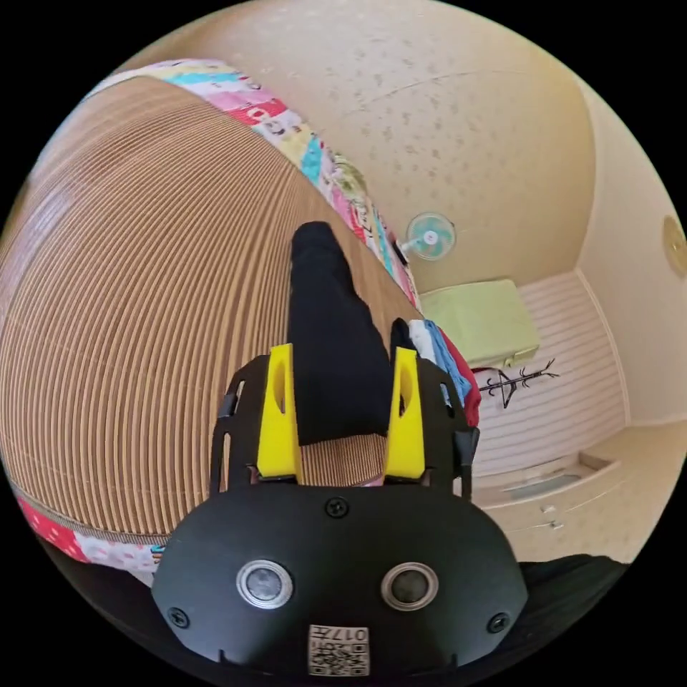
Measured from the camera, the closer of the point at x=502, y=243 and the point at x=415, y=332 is the point at x=415, y=332.
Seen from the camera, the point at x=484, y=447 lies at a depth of 1.91 m.
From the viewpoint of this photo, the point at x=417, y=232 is 1.30 m away.
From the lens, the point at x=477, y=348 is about 1.90 m away.
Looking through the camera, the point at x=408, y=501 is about 0.05 m away.
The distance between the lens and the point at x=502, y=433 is 1.84 m.
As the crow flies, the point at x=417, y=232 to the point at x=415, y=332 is 1.04 m.
